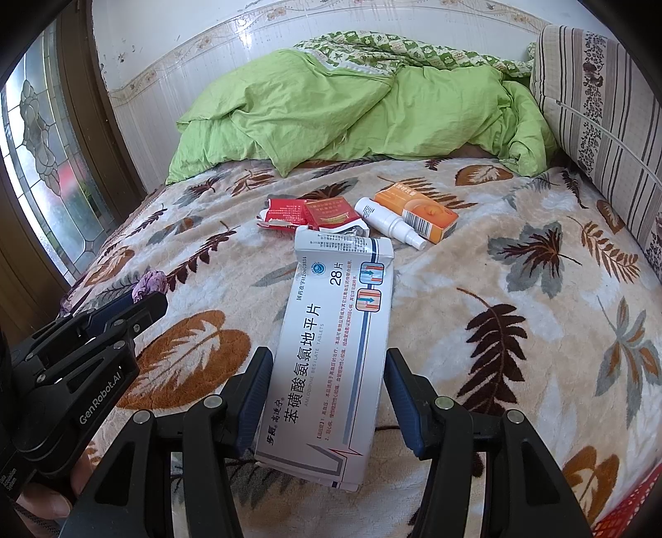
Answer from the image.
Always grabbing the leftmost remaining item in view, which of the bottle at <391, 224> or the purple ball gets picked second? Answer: the bottle
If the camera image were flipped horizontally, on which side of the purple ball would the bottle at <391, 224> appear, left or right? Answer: left
